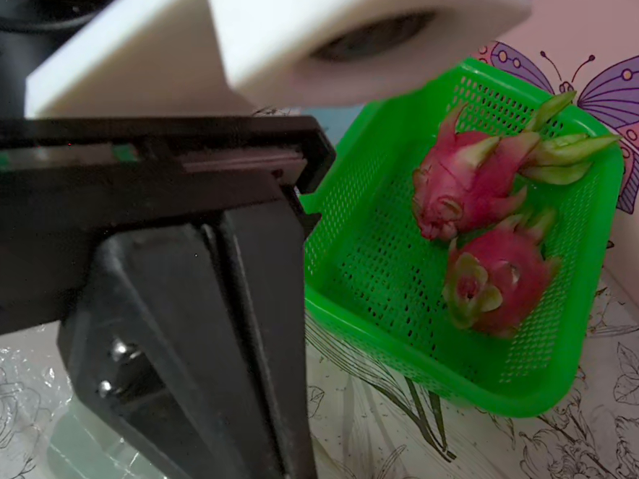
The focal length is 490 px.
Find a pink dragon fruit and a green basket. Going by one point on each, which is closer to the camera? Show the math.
Pink dragon fruit: pixel (500, 274), depth ≈ 43.0 cm
Green basket: pixel (374, 268), depth ≈ 52.7 cm
Comparison: 43.0 < 52.7
Answer: pink dragon fruit
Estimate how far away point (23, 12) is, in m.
0.118
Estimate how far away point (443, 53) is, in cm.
6.7
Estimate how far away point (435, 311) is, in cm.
51.0
